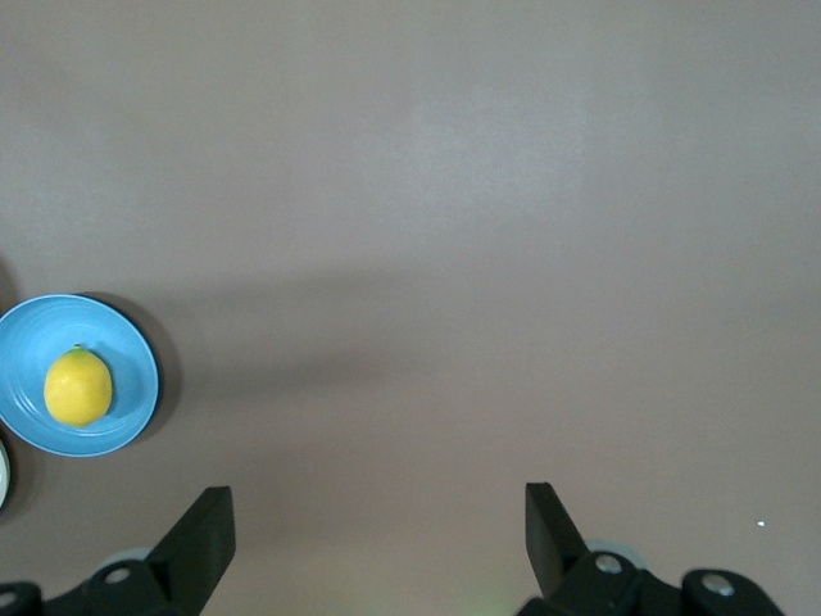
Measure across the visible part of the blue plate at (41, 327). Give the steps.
Actual span ≈ 19.4 cm
Edge pixels: (79, 297), (79, 456)
Span in the image = 456 - 297 = 159 px
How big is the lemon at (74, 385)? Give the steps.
Actual span ≈ 7.7 cm
Edge pixels: (52, 364), (103, 414)
Span in the image = sqrt((103 - 52)^2 + (414 - 364)^2) = 71 px
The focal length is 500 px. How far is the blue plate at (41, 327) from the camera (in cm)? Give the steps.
Distance from the camera = focal length * actual span / span in the image = 500 * 19.4 / 159 = 61.0 cm
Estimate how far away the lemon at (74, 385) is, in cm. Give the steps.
Distance from the camera = focal length * actual span / span in the image = 500 * 7.7 / 71 = 54.2 cm
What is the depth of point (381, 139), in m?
0.56
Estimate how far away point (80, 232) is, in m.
0.57
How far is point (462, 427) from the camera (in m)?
0.62
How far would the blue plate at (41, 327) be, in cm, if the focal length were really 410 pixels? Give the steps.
Distance from the camera = focal length * actual span / span in the image = 410 * 19.4 / 159 = 50.0 cm
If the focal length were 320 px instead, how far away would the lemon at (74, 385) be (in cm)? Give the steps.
Distance from the camera = focal length * actual span / span in the image = 320 * 7.7 / 71 = 34.7 cm
